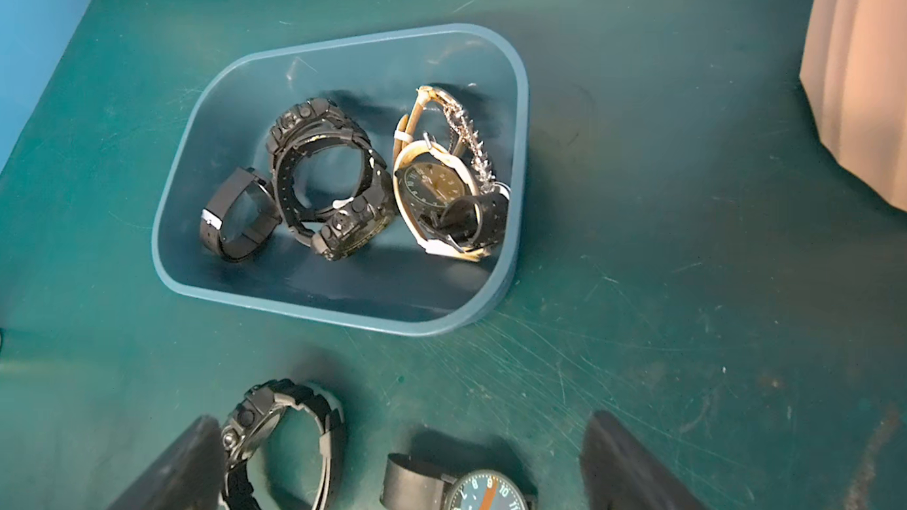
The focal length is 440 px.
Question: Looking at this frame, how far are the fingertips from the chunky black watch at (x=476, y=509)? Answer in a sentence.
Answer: Measured at the fingertips, my distance to the chunky black watch at (x=476, y=509) is 0.151 m.

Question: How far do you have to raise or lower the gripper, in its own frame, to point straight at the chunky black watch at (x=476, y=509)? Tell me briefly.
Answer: It's 0.130 m down.

